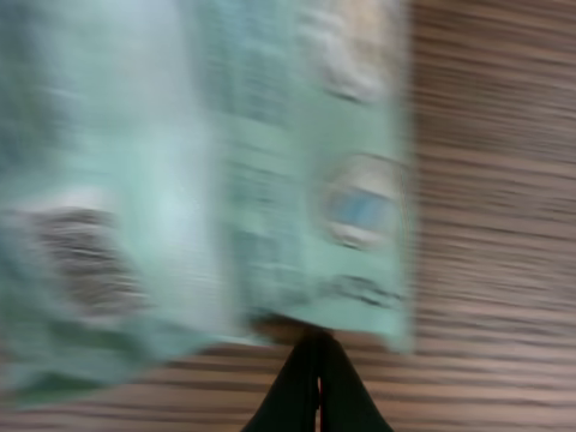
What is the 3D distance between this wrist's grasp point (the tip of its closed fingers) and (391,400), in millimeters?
25

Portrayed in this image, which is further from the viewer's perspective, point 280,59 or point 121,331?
point 121,331

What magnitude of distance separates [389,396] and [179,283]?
0.201 ft

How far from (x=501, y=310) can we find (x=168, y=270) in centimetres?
7.8

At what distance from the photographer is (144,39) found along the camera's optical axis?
71 mm

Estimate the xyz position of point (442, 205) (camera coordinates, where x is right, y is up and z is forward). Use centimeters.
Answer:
(3.3, 0.2, 8.0)

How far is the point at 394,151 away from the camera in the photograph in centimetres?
7.6

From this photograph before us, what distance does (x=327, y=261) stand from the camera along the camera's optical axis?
86 millimetres

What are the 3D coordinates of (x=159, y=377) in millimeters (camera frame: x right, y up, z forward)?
(-32, -40, 100)

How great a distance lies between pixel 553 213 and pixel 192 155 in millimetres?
77

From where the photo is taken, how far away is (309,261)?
0.086m

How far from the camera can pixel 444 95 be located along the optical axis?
0.234 ft

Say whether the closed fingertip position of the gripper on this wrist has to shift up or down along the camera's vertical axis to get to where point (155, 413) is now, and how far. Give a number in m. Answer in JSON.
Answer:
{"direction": "down", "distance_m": 0.017}

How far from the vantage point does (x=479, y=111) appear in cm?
7.2

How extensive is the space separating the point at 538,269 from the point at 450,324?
0.078 feet

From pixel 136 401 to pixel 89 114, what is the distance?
0.072 meters

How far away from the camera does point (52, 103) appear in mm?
76

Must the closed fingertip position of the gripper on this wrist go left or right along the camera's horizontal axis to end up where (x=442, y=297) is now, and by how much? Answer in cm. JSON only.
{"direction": "right", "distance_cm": 2.8}

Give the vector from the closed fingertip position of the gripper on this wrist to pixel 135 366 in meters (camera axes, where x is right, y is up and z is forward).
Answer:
(-0.045, -0.003, 0.004)

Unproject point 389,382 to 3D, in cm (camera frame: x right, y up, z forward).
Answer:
(2.6, -4.3, 9.8)

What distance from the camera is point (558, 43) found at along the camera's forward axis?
6.7 centimetres

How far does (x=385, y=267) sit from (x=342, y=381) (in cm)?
2.7

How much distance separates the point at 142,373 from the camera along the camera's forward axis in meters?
0.099

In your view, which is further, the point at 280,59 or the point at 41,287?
the point at 41,287

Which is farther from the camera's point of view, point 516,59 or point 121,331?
point 121,331
